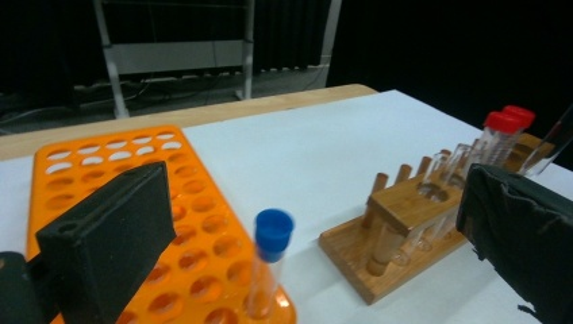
the orange rack at (189,246) distance from lens - 8 inches
extra depth of the point at (322,34) over the point at (226,273) - 94 inches
the point at (15,80) z-depth - 57 inches
nearest pick (the point at (239,50), the point at (454,169)) - the point at (454,169)
the point at (481,155) or the point at (89,19) in front - the point at (481,155)
Euclidean distance the orange rack at (189,246) to the point at (322,34) - 106 inches
distance from the point at (239,50) to the point at (15,80) - 45 inches
